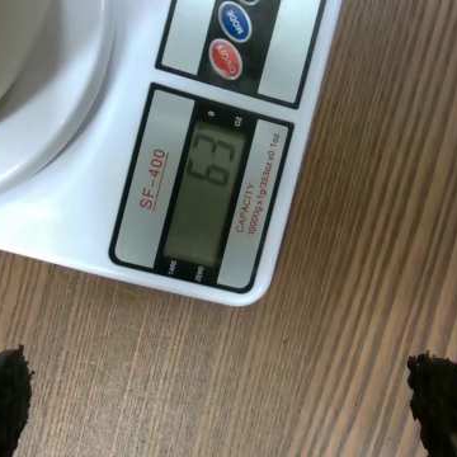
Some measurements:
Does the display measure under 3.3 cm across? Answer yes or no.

Yes.

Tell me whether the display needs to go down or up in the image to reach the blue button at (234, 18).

Up.

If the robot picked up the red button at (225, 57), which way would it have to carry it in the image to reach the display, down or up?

Down.

